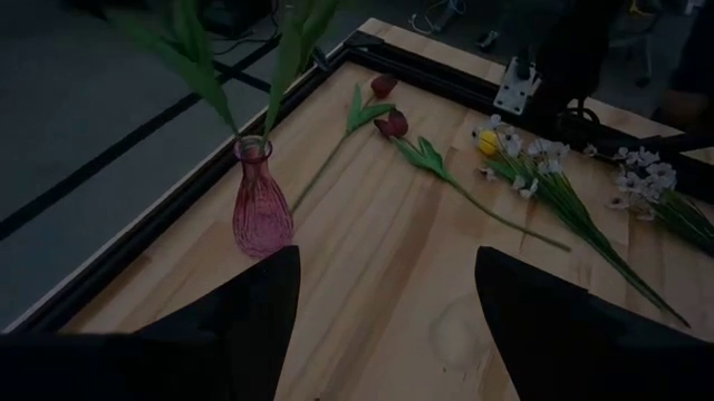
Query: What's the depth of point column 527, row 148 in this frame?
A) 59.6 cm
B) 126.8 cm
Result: A)
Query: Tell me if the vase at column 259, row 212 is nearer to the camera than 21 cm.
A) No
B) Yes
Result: A)
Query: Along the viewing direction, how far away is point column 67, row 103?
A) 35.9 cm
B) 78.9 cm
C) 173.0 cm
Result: C)
